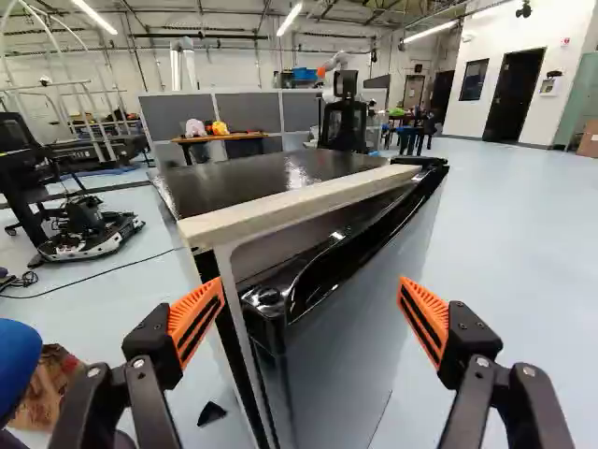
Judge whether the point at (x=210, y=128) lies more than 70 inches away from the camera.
Yes
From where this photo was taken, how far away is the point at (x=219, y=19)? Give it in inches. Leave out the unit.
207.1
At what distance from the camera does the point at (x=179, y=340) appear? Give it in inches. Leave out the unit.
4.9
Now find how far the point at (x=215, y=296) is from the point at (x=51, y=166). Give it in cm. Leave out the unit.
306.2
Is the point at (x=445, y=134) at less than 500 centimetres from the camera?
No
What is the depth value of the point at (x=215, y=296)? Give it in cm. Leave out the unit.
17.2
